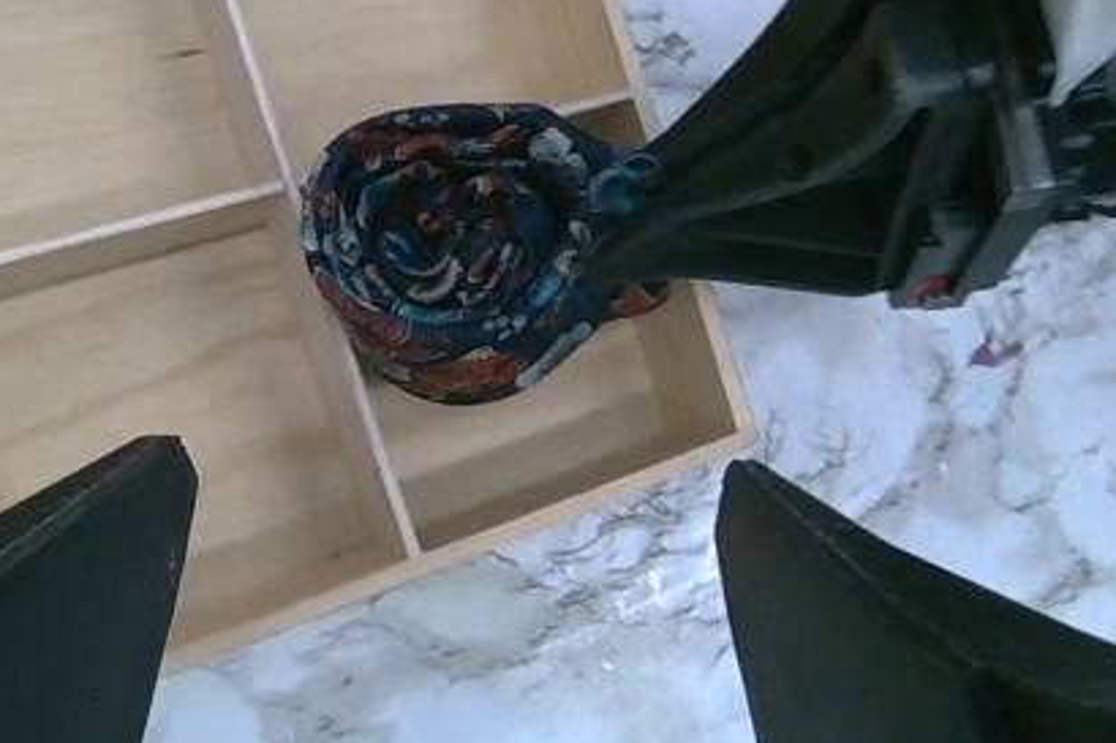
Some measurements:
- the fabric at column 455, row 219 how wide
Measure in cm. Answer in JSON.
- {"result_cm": 7.3}
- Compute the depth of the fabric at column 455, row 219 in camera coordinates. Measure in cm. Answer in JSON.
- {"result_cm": 27.9}
